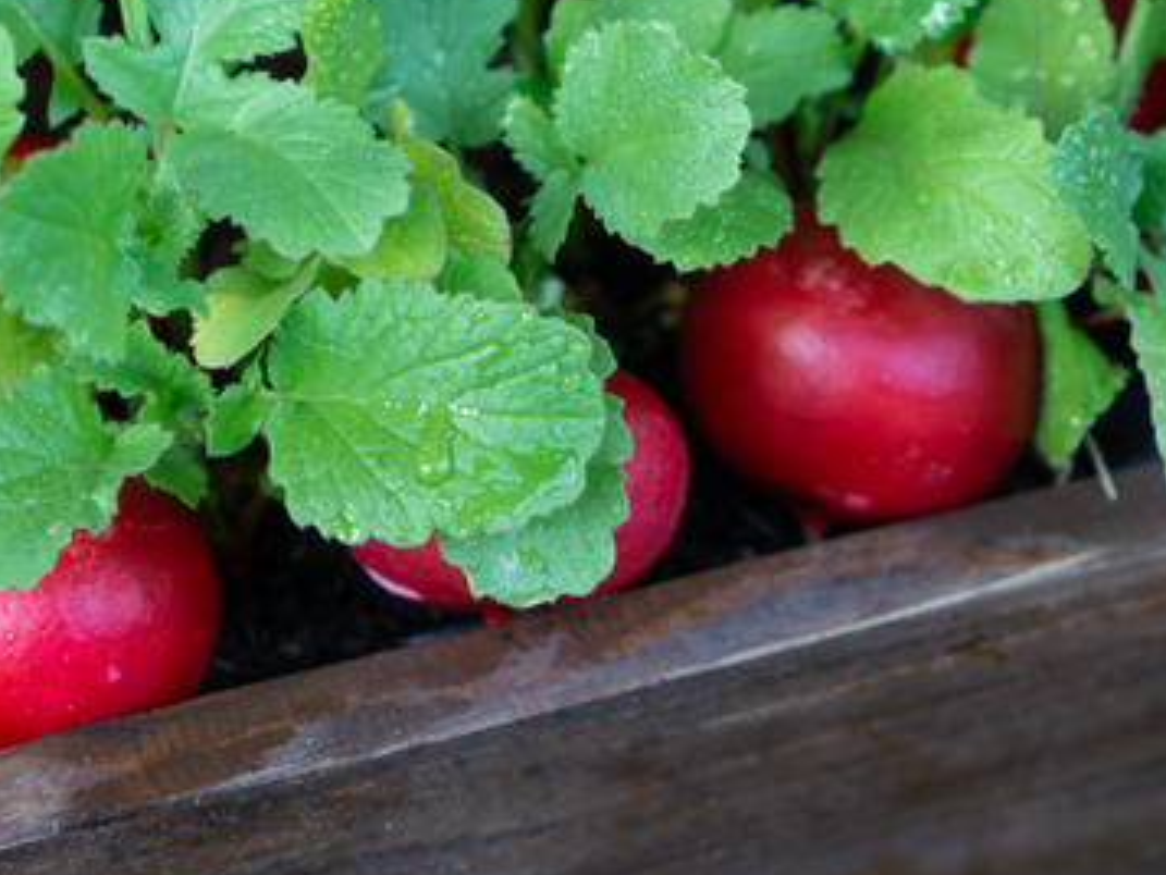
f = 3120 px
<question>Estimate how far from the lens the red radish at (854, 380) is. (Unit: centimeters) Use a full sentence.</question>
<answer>The z-distance from the camera to the red radish at (854, 380) is 35.3 cm.</answer>
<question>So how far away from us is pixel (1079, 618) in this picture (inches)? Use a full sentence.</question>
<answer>The distance between the lens and pixel (1079, 618) is 14.5 in.</answer>
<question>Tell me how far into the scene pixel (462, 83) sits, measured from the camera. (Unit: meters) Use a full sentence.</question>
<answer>Pixel (462, 83) appears at a camera distance of 0.360 m.</answer>
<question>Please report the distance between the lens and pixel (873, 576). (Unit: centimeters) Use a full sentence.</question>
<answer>In camera coordinates, pixel (873, 576) has a depth of 35.7 cm.</answer>
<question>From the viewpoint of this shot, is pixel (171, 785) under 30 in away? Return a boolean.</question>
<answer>true</answer>
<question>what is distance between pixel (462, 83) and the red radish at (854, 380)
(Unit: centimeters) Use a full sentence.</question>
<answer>The vector from pixel (462, 83) to the red radish at (854, 380) has a length of 5.7 cm.</answer>
